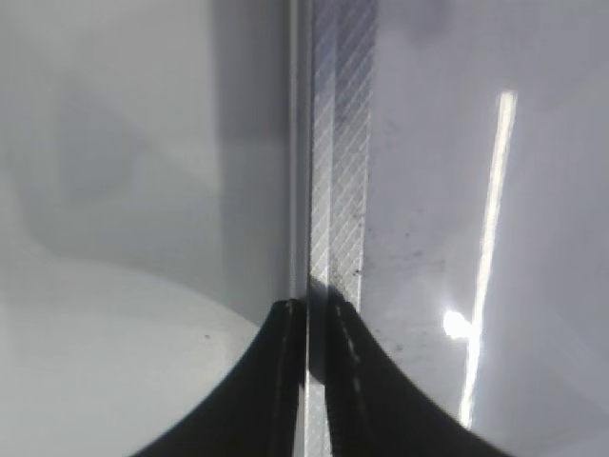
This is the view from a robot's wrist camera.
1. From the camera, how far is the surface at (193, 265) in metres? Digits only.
0.117
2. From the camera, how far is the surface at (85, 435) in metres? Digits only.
0.121
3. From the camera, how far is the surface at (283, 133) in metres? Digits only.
0.113
